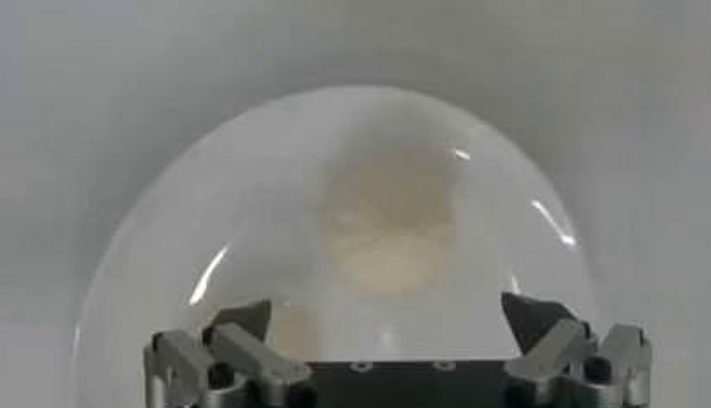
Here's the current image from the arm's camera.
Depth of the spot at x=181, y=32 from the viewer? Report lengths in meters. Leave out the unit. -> 0.320
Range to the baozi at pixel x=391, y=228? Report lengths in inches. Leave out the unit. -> 13.8
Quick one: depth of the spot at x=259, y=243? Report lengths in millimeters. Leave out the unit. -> 330
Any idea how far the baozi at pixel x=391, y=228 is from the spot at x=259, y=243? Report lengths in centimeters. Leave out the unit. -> 8.0
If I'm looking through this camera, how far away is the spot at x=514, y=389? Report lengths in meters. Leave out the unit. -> 0.156
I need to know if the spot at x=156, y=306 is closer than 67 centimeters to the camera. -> yes
